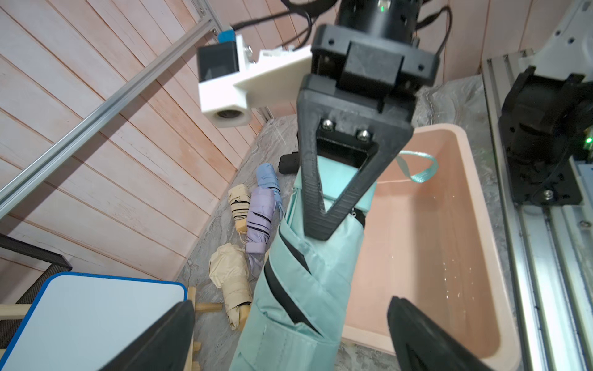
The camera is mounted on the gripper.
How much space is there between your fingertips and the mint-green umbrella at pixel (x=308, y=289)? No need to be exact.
3 cm

